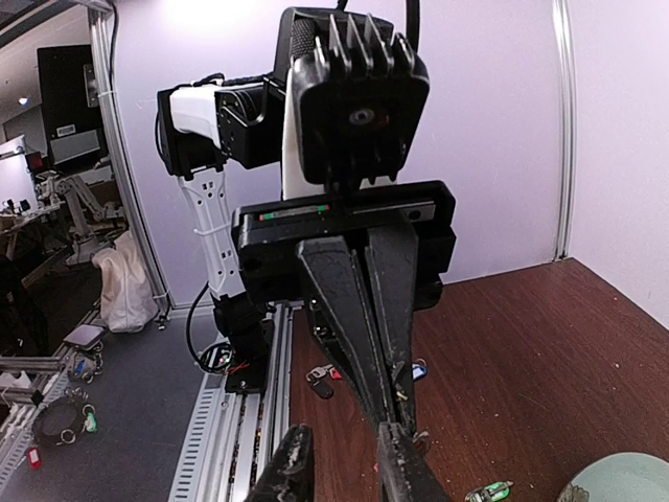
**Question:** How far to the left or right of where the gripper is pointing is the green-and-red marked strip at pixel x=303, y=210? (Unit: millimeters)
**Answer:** Left: 17 millimeters

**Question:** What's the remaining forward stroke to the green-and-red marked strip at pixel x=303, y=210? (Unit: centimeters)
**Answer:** Roughly 8.2 centimeters

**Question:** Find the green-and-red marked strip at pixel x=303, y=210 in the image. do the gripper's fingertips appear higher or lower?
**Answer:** Lower

